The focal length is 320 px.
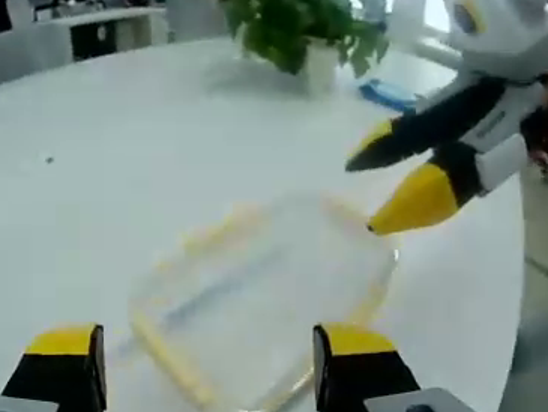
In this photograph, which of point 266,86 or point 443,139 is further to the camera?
point 266,86

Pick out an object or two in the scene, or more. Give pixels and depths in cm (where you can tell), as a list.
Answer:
- clear plastic food container (263,298)
- potted green plant (304,20): 54.4 cm
- white table (20,223): 27.9 cm

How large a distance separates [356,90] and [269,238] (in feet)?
1.94

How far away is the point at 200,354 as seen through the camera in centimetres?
21.6

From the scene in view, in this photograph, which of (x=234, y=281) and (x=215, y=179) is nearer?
(x=234, y=281)

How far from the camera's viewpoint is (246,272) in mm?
285

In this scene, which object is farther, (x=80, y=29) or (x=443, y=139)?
(x=80, y=29)

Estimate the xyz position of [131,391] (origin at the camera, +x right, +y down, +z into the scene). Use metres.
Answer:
(-0.092, 0.134, 0.180)

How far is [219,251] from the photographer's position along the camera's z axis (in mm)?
300

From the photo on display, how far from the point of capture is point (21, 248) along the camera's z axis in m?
0.25

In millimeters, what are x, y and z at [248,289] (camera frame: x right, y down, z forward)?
(-20, 72, 271)

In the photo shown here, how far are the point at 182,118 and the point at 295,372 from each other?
0.46 m

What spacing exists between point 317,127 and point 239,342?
16.58 inches

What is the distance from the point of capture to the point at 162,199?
1.155 ft

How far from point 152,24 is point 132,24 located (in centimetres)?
26.9

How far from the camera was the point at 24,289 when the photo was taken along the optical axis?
21.9cm

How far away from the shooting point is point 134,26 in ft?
8.24

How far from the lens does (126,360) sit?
19.8 cm
